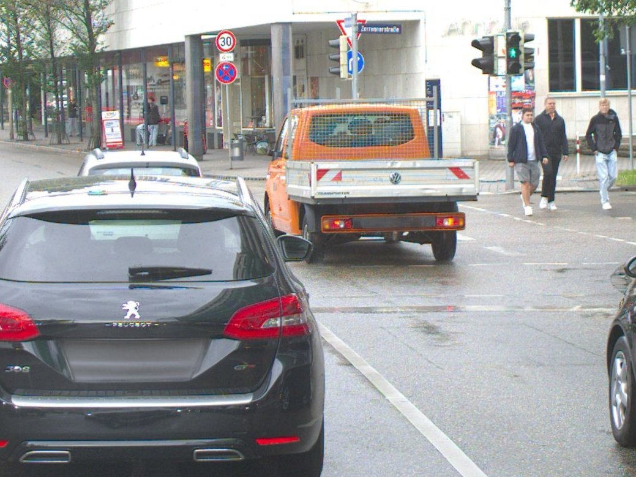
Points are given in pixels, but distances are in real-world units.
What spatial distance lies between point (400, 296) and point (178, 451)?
12.2 m

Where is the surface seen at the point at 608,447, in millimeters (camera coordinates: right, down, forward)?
(1557, 1113, 11314)

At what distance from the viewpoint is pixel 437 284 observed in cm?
2279

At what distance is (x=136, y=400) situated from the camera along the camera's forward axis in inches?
349

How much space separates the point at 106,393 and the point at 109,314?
1.11ft

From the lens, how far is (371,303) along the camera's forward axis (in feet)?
67.0

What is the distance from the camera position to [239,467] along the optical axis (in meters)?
8.92

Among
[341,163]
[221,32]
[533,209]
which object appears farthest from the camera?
[221,32]

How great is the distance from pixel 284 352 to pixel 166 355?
1.73ft

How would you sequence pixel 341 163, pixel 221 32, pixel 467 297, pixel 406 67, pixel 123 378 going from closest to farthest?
1. pixel 123 378
2. pixel 467 297
3. pixel 341 163
4. pixel 406 67
5. pixel 221 32

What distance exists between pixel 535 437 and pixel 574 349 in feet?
15.5

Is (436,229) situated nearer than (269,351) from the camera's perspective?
No

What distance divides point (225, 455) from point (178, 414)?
0.26 metres

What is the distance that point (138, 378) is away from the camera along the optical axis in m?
8.85

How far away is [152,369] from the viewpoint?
887cm

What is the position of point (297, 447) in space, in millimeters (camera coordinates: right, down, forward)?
(-89, 875, 8867)

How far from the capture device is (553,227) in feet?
104

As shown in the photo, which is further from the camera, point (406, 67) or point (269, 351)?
point (406, 67)

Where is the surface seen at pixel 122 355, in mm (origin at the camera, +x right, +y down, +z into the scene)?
(-826, 492, 8852)

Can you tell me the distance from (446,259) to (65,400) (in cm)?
1737

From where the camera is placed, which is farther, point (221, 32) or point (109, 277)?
point (221, 32)

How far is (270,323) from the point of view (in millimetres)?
8979

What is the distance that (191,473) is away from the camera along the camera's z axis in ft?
28.9
